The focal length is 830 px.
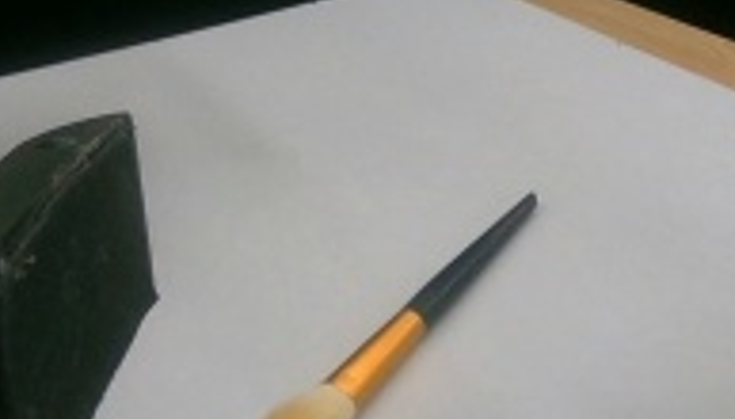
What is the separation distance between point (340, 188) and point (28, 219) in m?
0.348

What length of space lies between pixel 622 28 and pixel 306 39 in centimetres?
23.4

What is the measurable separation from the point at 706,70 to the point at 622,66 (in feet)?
0.238

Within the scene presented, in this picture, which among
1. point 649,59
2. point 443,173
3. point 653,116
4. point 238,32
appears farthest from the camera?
point 238,32

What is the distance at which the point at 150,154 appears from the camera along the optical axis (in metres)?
0.454

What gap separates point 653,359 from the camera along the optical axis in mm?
297

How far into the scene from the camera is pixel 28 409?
2.39 inches

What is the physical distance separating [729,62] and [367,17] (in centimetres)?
25.5

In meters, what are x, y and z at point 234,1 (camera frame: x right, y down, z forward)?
(-0.141, -0.223, 0.889)

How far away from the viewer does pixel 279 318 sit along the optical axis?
33.5cm

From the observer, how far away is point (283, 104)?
19.42 inches

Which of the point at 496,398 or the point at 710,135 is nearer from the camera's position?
the point at 496,398

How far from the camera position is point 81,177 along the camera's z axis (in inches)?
2.83

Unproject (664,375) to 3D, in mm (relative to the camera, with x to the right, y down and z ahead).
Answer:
(106, 59, 290)

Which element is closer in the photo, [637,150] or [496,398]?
[496,398]

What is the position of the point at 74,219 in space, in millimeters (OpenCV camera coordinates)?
(-24, 1, 69)

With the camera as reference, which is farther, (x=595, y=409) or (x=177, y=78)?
(x=177, y=78)

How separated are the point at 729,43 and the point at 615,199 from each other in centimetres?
26.0

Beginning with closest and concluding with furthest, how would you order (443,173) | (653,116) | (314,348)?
1. (314,348)
2. (443,173)
3. (653,116)

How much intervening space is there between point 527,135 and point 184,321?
21.1 centimetres

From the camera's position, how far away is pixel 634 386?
287mm

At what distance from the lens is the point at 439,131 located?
0.454 m

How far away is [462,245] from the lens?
0.366 metres
